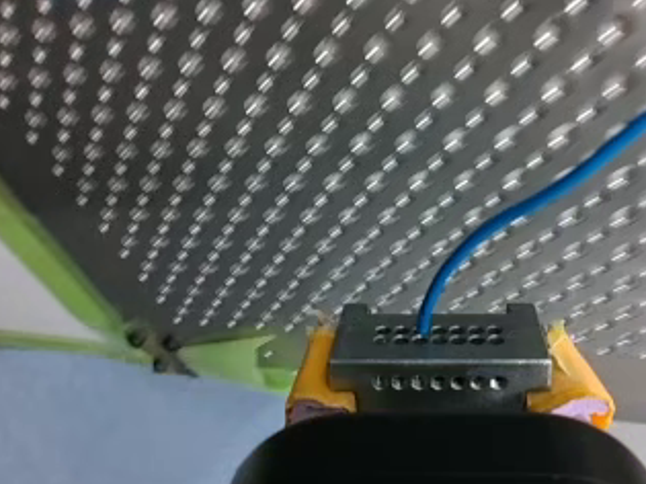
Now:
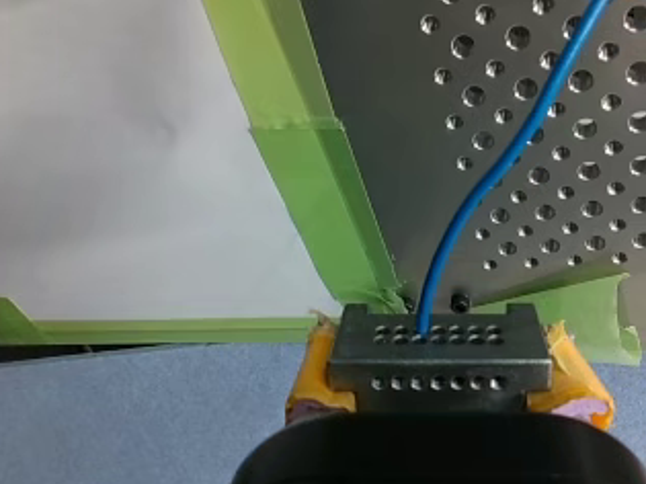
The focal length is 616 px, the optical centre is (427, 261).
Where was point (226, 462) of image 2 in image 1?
[50, 441]
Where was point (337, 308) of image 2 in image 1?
[96, 336]
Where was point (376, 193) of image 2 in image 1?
[80, 265]
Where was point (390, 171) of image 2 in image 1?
[82, 252]
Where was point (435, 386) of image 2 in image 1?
moved
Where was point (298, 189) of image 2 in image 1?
[28, 256]
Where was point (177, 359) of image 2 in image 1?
[0, 359]
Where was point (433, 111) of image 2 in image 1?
[90, 219]
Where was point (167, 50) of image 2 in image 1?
out of view
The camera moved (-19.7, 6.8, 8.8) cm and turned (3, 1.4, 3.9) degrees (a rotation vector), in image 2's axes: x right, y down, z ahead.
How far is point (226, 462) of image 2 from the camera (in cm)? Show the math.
In image 1: (50, 441)
Lens distortion: small
With the camera's turn undone = (50, 441) rotated by (-3, -1.4, -3.9) degrees = (37, 506)
Shift in x = 37 - 226 = -189 px
Pixels from centre = 37 - 427 = -390 px
Depth = (focal length * move right - pixels from centre * move ahead) / shift = (616 * (-19.7) - (-390) * 8.8) / (-189) = (-12135.2 - (-3432)) / (-189) = -8703.2 / (-189) = 46.0 cm
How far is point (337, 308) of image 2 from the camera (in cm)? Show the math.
In image 1: (96, 336)
Lens distortion: small
With the camera's turn undone = (96, 336) rotated by (-3, -1.4, -3.9) degrees = (80, 394)
Shift in x = 80 - 337 = -257 px
Pixels from centre = 80 - 427 = -347 px
Depth = (focal length * move right - pixels from centre * move ahead) / shift = (616 * (-19.7) - (-347) * 8.8) / (-257) = (-12135.2 - (-3053.6)) / (-257) = -9081.6 / (-257) = 35.3 cm
